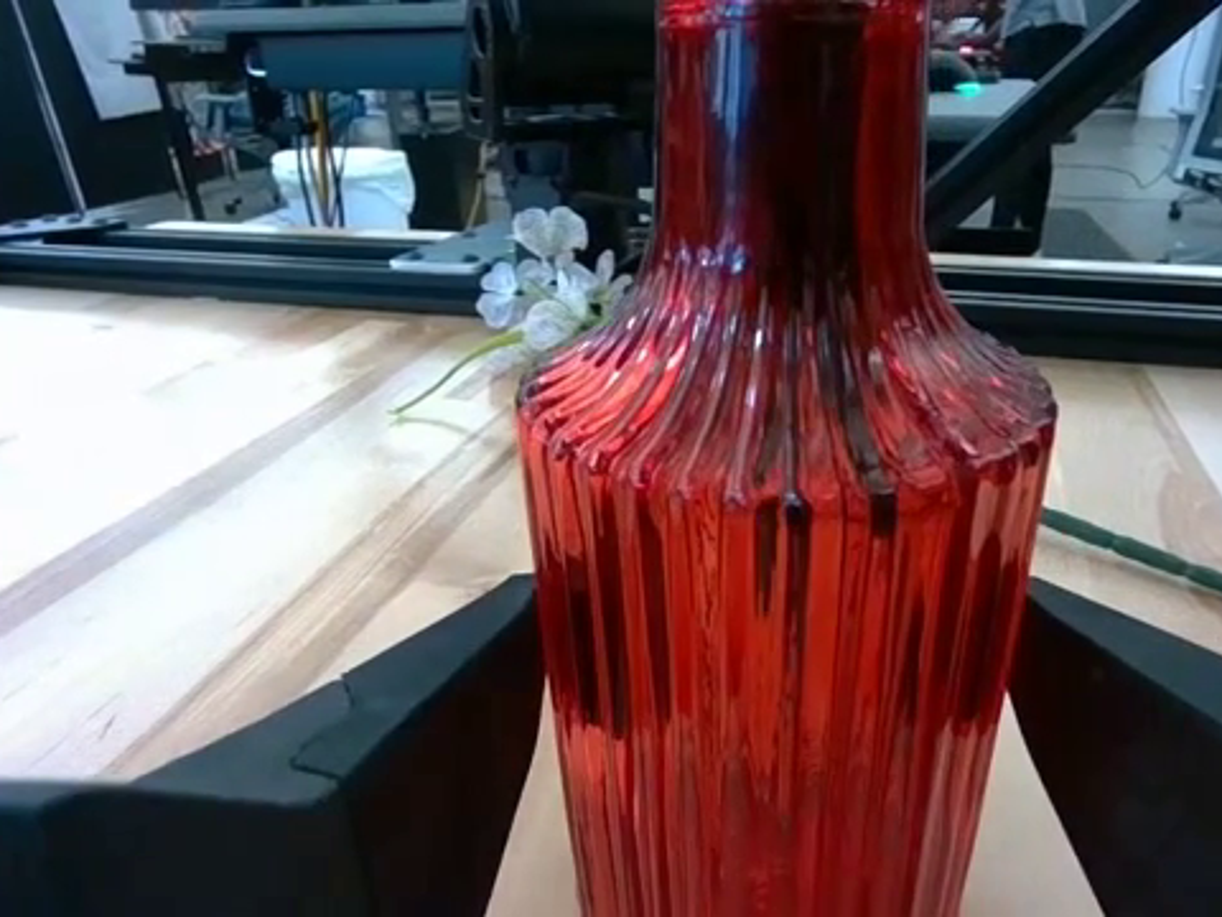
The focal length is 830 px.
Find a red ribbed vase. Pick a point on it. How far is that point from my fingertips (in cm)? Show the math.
Where the fingertips would meet: at (778, 610), depth ≈ 11.0 cm
Red ribbed vase: at (777, 485), depth ≈ 6.9 cm
Forward = object depth - fingertip depth = 6.9 - 11.0 = -4.1 cm
Right of the fingertips ≈ -0.4 cm
Down from the fingertips ≈ -1.7 cm
Total distance = √(forward² + right² + down²) = √((-4.1)² + (-0.4)² + (-1.7)²) = 4.5 cm
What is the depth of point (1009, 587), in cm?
8.2
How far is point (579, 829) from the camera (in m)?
0.10
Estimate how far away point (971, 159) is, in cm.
32.4
